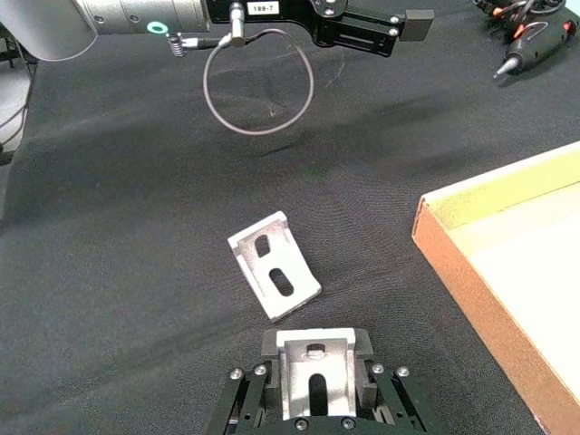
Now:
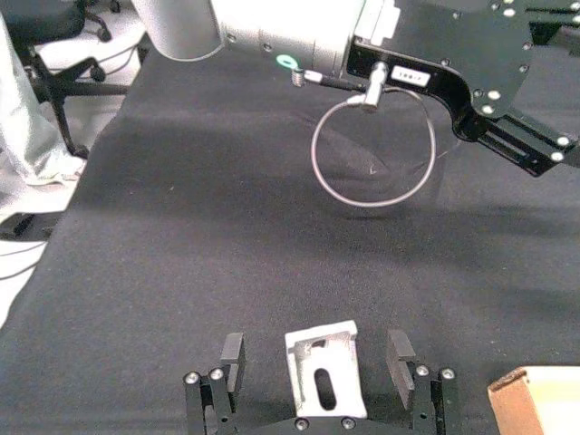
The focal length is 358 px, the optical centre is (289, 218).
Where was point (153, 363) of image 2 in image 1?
[128, 322]
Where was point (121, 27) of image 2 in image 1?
[1, 93]
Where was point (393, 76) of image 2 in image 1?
[250, 12]
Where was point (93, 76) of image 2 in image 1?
out of view
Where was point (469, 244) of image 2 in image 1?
[369, 141]
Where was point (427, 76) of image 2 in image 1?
[276, 3]
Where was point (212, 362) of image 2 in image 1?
[181, 301]
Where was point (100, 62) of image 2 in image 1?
out of view
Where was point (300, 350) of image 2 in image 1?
[248, 252]
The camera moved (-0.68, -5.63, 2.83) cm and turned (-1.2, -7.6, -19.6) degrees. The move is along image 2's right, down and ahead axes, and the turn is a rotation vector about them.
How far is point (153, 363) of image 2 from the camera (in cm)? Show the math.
In image 1: (128, 322)
Lens distortion: small
Without the rotation = (128, 322) rotated by (1.2, 7.6, 19.6) degrees = (160, 260)
Shift in y = 260 - 363 = -103 px
Pixels from centre = 260 - 218 = 42 px
Depth = (focal length * move down - pixels from centre * move ahead) / shift = (358 * (-5.63) - 42 * 2.83) / (-103) = (-2015.54 - 118.86) / (-103) = -2134.4 / (-103) = 20.7 cm
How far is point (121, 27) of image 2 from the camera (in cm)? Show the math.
In image 1: (1, 93)
Lens distortion: small
Without the rotation = (1, 93) rotated by (1.2, 7.6, 19.6) degrees = (122, 20)
Shift in y = 20 - 27 = -7 px, too small to triangulate
Depth: about 206.1 cm
